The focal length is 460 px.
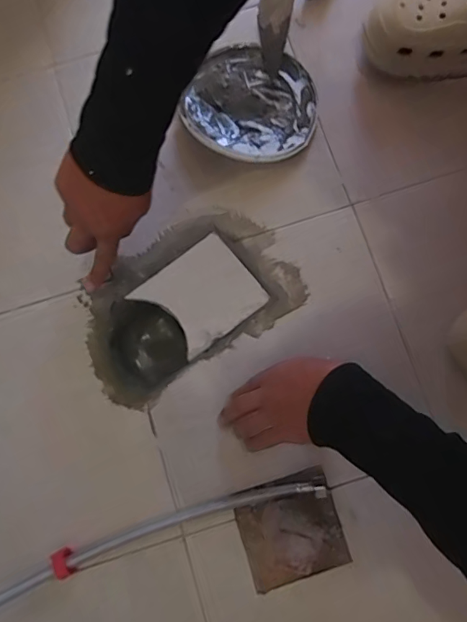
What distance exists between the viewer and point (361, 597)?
1.512 ft

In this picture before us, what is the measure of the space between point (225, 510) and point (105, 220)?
325 millimetres

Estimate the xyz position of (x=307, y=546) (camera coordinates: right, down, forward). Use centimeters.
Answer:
(6.9, 21.9, 42.5)

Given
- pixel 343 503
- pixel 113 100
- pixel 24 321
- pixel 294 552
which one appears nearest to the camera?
pixel 113 100

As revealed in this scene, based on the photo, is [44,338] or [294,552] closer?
[294,552]

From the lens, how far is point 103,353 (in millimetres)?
534

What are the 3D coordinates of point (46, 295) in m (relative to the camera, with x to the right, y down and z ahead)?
(-0.219, -0.018, 0.541)

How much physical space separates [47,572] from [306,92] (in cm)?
61.4

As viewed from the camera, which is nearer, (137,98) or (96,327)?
(137,98)

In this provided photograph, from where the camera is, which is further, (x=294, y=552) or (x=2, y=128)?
(x=2, y=128)

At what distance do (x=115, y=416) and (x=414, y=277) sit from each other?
399 mm

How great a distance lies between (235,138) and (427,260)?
0.918 ft

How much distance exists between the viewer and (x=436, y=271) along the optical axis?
22.22 inches

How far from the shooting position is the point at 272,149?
21.60 inches

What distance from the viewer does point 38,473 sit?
517 mm

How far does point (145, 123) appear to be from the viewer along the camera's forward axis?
1.240ft

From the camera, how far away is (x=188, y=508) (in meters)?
0.493

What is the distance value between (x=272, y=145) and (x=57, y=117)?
276mm

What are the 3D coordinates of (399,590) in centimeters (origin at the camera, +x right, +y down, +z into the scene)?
(16.6, 28.0, 45.7)

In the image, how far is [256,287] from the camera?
1.751 ft

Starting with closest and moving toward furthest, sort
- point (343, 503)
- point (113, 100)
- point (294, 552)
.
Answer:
point (113, 100), point (294, 552), point (343, 503)

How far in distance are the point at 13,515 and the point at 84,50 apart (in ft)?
1.884

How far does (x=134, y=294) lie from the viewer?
0.541 metres
